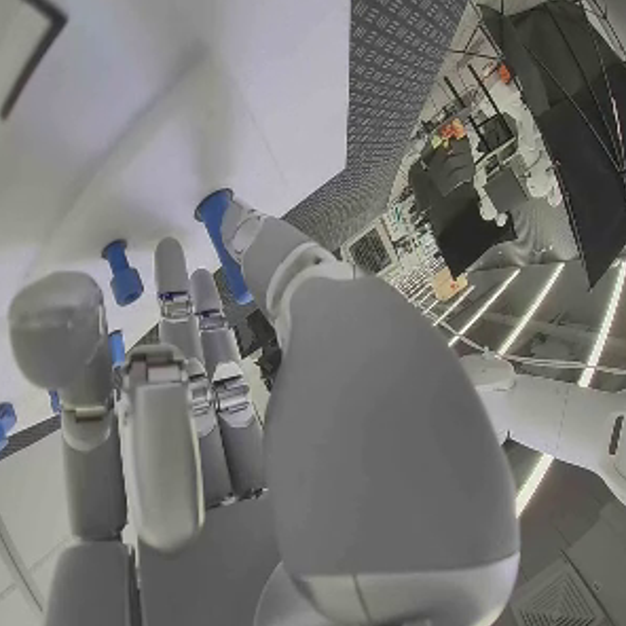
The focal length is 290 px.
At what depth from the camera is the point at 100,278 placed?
0.11 meters

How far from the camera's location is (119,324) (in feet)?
0.57

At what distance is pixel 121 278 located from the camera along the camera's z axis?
0.10 m

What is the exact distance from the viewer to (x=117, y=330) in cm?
17.5
